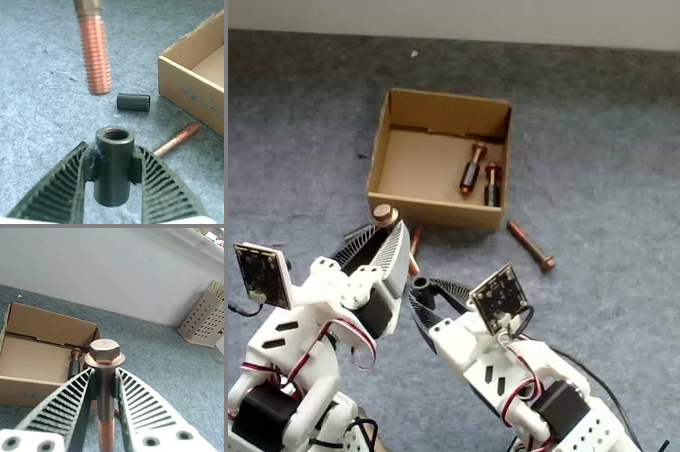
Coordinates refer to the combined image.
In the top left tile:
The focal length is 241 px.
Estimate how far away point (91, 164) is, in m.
0.11
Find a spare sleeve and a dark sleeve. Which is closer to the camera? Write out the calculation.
Spare sleeve: pixel (134, 102), depth ~ 25.4 cm
Dark sleeve: pixel (112, 171), depth ~ 11.3 cm
Compare the depths: 11.3 < 25.4
Answer: dark sleeve
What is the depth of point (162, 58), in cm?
23.4
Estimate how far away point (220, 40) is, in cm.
31.2
